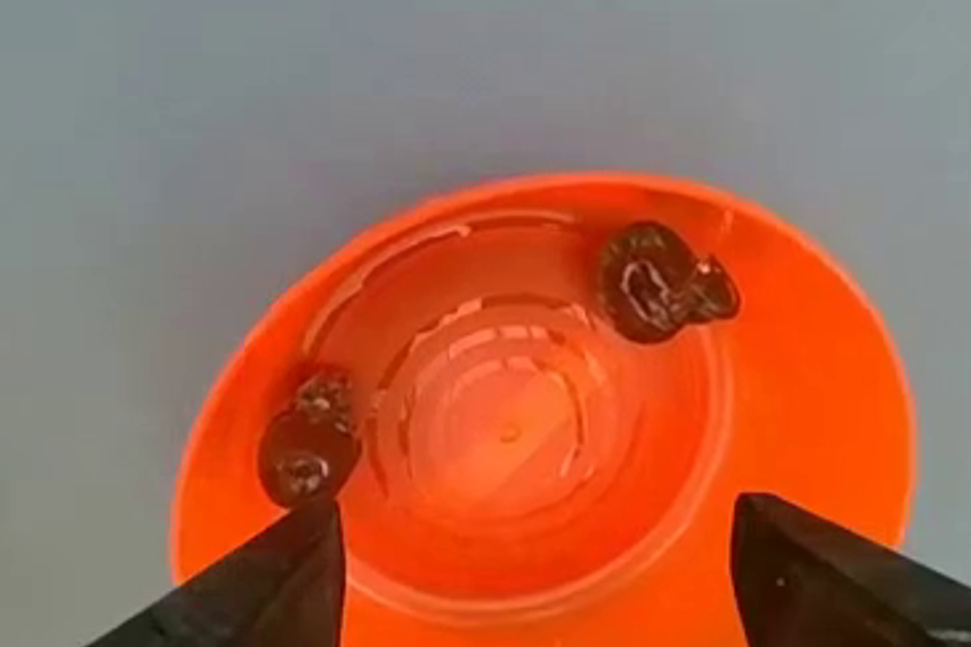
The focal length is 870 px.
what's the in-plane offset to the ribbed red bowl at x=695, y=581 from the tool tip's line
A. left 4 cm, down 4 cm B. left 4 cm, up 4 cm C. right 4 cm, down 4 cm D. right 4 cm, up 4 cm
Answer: C. right 4 cm, down 4 cm
